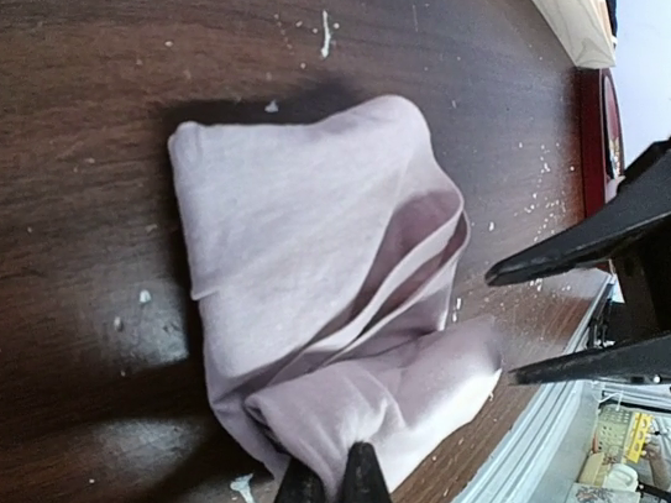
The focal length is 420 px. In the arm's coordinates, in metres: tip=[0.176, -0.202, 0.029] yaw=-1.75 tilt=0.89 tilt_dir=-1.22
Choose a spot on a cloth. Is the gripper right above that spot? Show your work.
Cloth: at (325, 229)
Where the gripper would land: (274, 430)
Error right in the picture ~ 0.008 m
Error up in the picture ~ 0.056 m
Picture right, in the arm's axes = (cos(yaw), sin(yaw)) = (cos(-1.75), sin(-1.75)) = (-0.178, -0.984)
Picture up, in the arm's axes = (-sin(yaw), cos(yaw)) = (0.984, -0.178)
Move = error right * picture right + error up * picture up = 0.008 * (-0.178, -0.984) + 0.056 * (0.984, -0.178) = (0.054, -0.018) m
New position = tip + move = (0.176, -0.202) + (0.054, -0.018) = (0.230, -0.220) m
Length of the move = sqrt(0.054**2 + (-0.018)**2) = 0.057 m
Lined up (within 0.02 m)? 0.057 >= 0.02, so no
